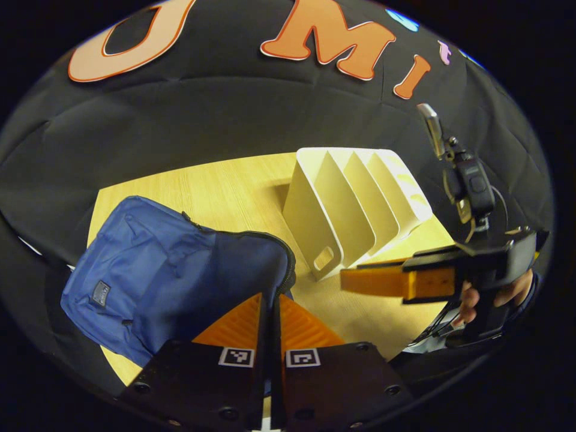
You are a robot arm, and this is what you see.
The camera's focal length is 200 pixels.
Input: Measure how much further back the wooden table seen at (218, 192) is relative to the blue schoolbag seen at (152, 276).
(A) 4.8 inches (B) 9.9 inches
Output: B
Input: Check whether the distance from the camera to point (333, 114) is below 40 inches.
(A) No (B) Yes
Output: B
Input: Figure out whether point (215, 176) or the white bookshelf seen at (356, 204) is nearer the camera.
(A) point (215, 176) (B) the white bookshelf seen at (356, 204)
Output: B
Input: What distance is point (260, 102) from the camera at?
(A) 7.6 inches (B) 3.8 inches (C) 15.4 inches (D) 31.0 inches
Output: C
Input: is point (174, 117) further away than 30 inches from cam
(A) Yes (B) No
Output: B
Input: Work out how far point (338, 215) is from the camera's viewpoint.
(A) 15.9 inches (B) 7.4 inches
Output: A
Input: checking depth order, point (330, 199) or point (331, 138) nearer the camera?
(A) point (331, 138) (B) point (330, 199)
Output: B
